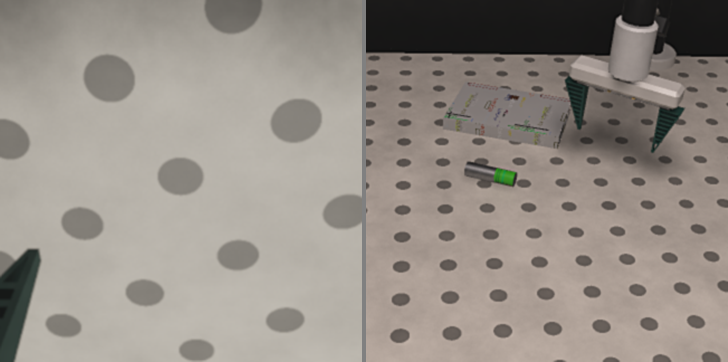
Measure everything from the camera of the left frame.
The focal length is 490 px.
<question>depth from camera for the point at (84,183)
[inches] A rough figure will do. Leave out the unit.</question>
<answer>9</answer>
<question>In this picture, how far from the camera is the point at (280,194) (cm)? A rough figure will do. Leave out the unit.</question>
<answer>22</answer>
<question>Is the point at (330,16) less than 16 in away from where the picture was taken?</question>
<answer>yes</answer>
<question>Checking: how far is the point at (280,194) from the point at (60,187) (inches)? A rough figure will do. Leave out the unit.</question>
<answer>4</answer>
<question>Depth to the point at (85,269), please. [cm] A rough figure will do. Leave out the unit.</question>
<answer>25</answer>
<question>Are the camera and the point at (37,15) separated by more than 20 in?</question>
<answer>no</answer>
